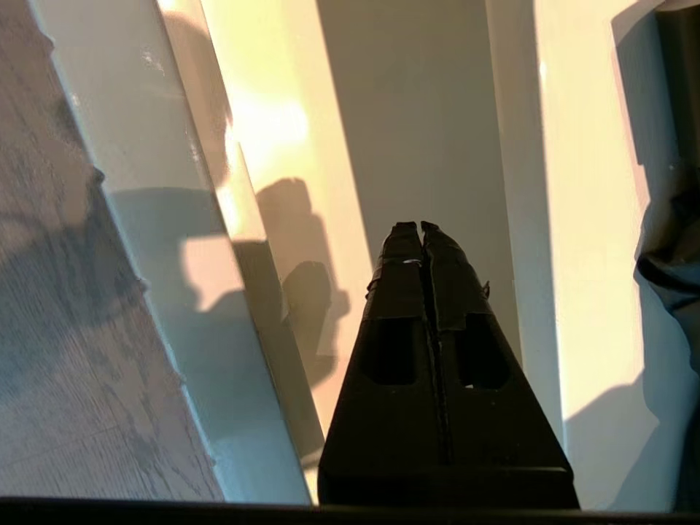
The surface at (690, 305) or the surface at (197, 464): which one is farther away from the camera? The surface at (197, 464).
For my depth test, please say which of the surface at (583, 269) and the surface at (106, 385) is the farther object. The surface at (106, 385).
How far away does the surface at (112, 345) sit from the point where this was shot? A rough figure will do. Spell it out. Fifty centimetres.
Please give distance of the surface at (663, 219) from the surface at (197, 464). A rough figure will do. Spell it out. Fifty-seven centimetres.
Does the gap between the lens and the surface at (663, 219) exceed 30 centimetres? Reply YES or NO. NO.
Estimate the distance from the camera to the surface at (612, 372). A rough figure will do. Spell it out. Fifteen centimetres.
